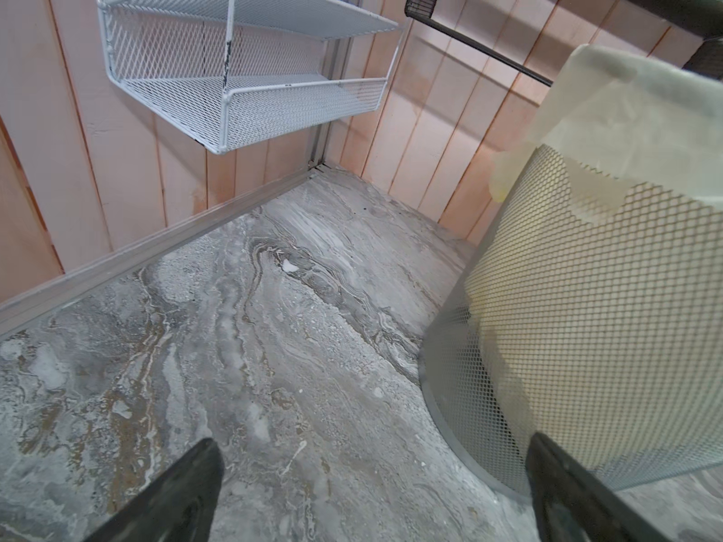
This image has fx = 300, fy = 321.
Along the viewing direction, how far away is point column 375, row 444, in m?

0.266

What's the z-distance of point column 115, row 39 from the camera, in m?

0.266

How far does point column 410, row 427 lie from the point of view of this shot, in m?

0.286

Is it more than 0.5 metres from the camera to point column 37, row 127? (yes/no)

no

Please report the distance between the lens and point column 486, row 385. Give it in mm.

313

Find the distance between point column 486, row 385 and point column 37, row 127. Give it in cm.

46.0

